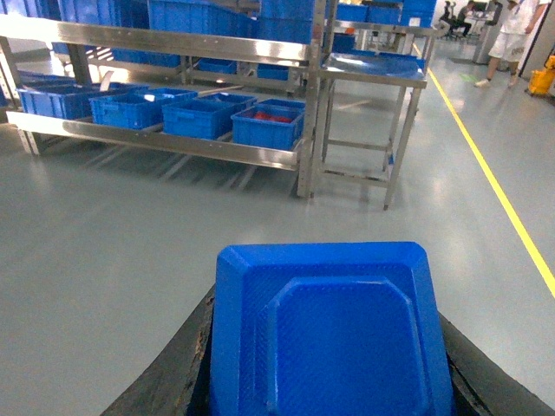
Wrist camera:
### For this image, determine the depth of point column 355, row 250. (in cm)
I'd estimate 7.3 centimeters.

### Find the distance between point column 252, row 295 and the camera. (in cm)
About 6.7 centimeters from the camera.

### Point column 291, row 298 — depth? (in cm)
6.6 centimeters, roughly.

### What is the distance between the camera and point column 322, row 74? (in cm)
Approximately 180.8 centimeters.

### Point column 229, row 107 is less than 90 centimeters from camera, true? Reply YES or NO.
NO

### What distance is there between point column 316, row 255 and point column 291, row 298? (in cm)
1.0 centimeters

